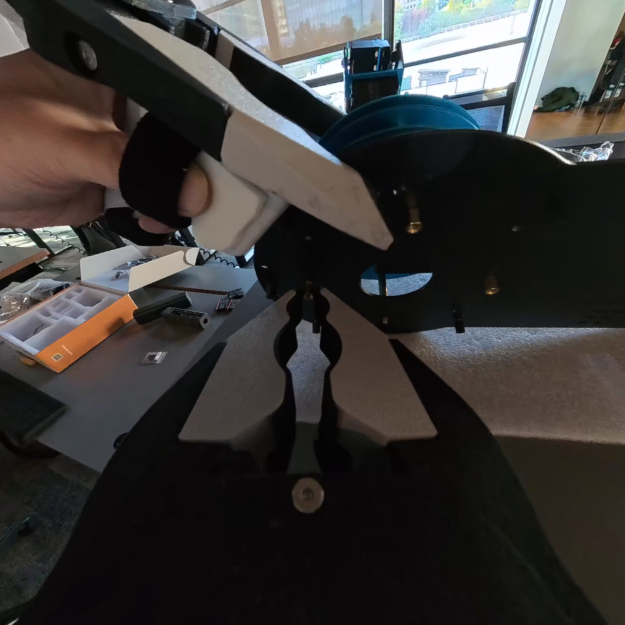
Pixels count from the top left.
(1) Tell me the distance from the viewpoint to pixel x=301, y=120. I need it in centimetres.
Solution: 14.4
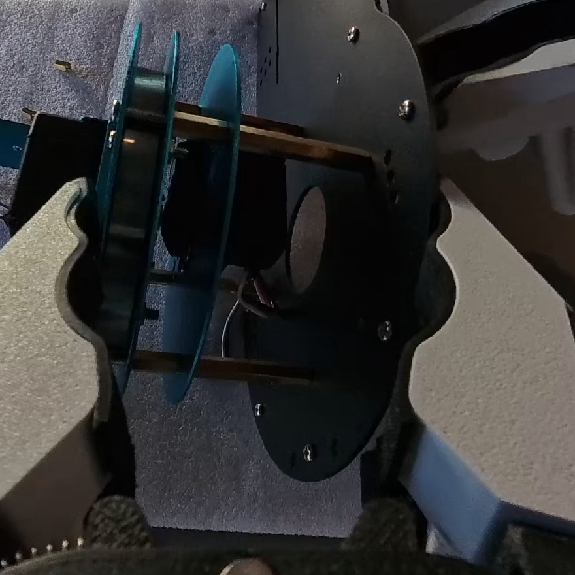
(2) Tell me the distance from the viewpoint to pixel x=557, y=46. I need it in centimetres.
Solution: 14.5
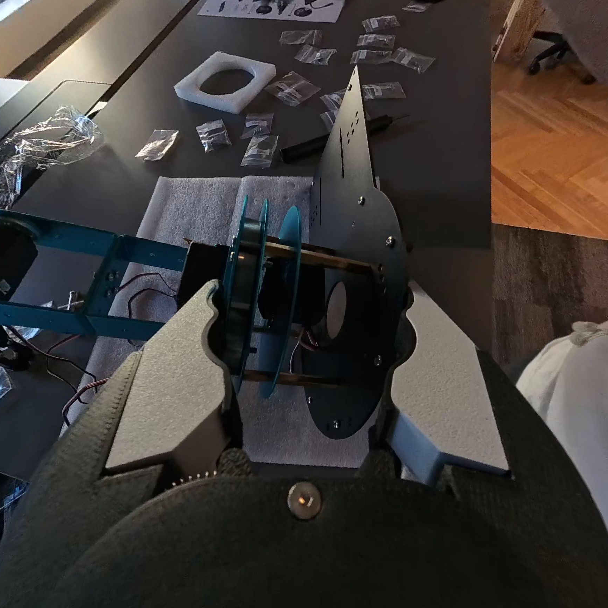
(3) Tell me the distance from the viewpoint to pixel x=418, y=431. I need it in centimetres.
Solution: 6.4
